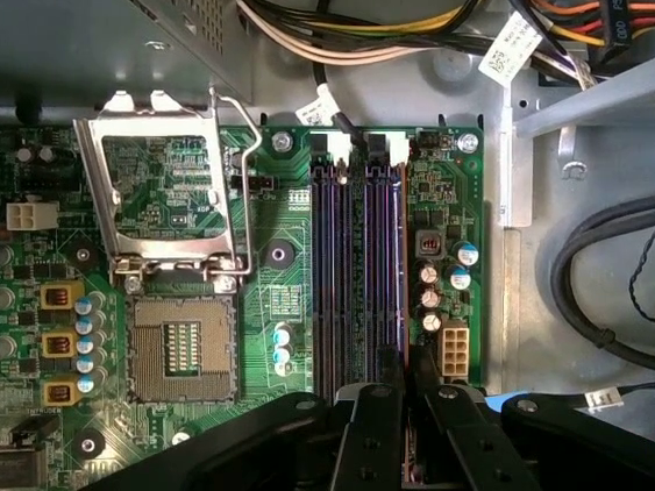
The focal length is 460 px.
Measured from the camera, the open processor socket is 177 mm away.
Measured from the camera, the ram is 171 mm away.
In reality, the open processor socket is 41 mm wide.
